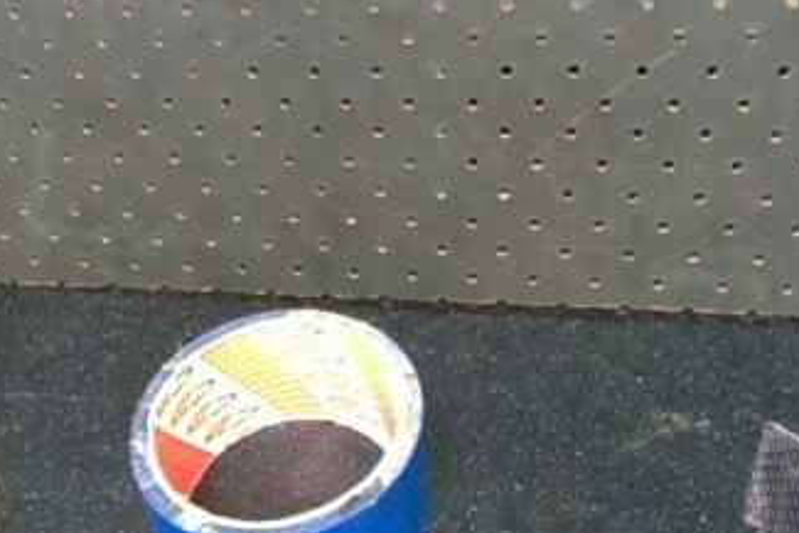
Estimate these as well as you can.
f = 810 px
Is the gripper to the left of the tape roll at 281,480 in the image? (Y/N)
N.

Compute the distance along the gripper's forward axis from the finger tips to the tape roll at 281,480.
Something like 0.122 m.

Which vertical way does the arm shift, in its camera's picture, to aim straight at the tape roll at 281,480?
It's down.

